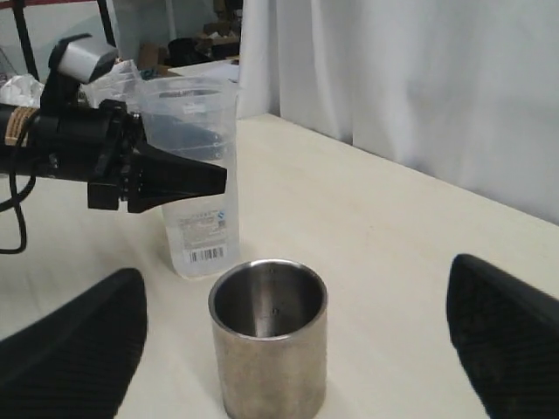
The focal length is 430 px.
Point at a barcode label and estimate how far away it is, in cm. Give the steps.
Pixel: (201, 255)
Edge pixels: (189, 257), (225, 251)
Apparent span = sqrt((225 - 189)^2 + (257 - 251)^2) = 36 px
Actual span: about 3.1 cm
Distance = focal length * actual span / apparent span = 430 * 3.1 / 36 = 37.0 cm
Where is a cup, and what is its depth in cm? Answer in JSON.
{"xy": [268, 303], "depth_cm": 29.9}
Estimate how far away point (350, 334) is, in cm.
33.3
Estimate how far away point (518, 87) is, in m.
0.455
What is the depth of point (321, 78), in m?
0.673
